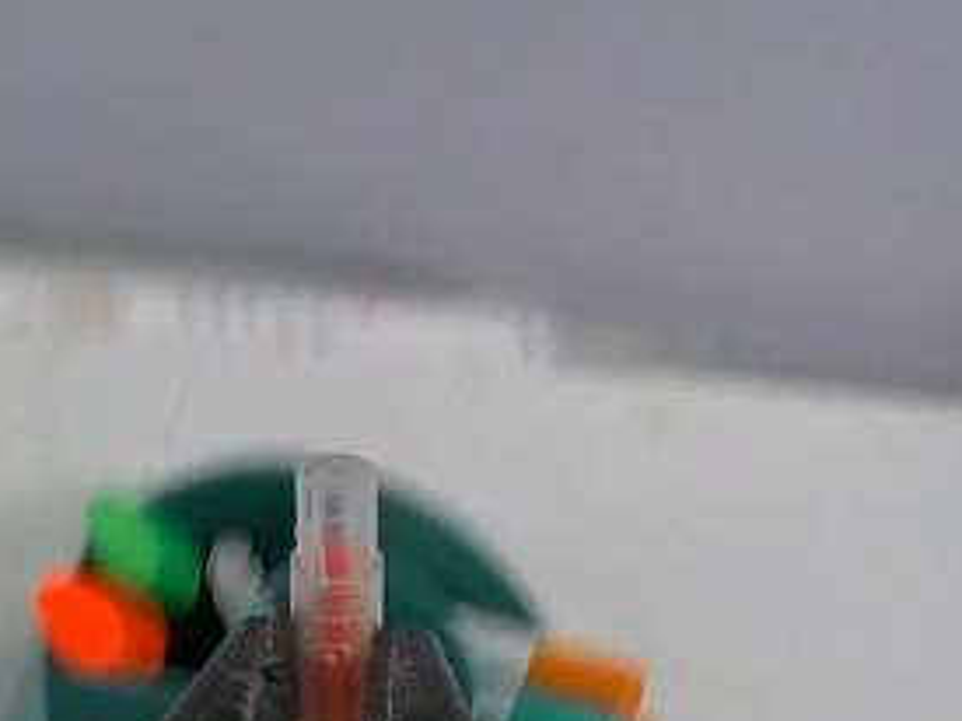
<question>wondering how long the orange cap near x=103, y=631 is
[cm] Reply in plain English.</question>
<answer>Roughly 3 centimetres.</answer>
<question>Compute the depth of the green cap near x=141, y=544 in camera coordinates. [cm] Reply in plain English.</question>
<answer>Roughly 33 centimetres from the viewpoint.</answer>
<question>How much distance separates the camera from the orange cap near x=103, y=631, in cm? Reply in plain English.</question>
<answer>I'd say 32 centimetres.</answer>
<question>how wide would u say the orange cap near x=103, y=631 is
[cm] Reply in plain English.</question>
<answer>Around 2 centimetres across.</answer>
